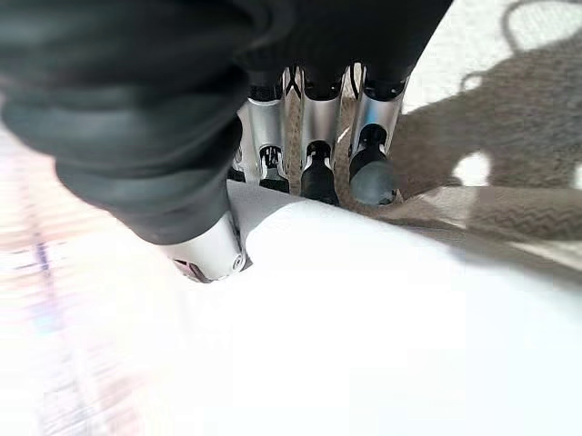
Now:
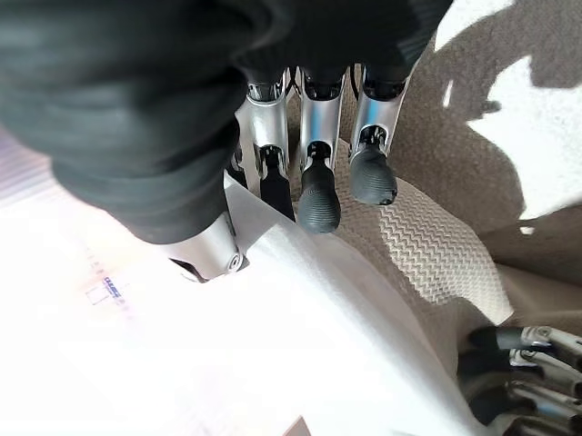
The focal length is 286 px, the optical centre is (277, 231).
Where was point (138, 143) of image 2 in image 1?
on the gripper
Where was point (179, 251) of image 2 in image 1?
on the gripper
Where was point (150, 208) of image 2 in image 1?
on the gripper
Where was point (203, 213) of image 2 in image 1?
on the gripper
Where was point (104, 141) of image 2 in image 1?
on the gripper
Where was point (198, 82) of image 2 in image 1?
on the gripper
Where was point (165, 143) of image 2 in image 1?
on the gripper
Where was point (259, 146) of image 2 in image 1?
moved
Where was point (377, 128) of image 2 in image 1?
on the gripper
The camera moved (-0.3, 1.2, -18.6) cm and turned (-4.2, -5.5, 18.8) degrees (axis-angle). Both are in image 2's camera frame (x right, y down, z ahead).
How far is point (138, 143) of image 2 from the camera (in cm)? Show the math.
Same point in image 1: it moves with the camera, so can't triangulate
Estimated depth: about 5.0 cm
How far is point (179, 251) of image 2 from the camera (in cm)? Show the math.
Same point in image 1: it moves with the camera, so can't triangulate
Estimated depth: about 8.5 cm
